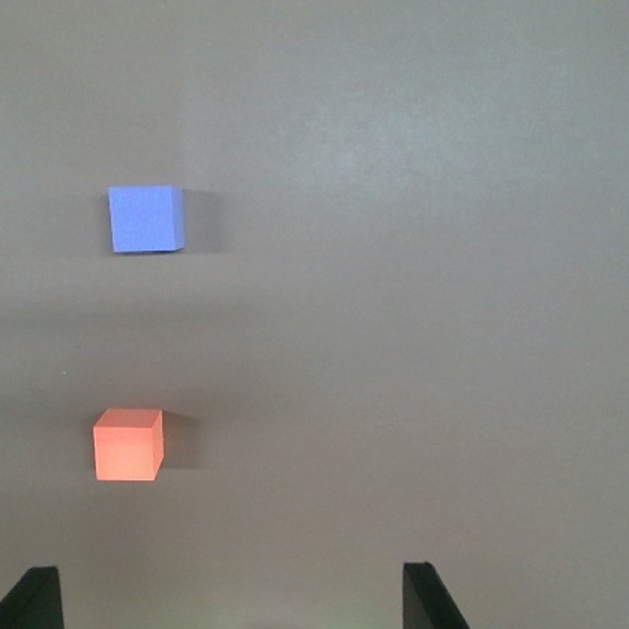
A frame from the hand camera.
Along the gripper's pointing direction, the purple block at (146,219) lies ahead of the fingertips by 40.4 cm.
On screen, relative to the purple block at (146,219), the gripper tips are lower.
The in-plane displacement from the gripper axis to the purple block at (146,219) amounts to 10.3 cm to the left and 14.9 cm up.
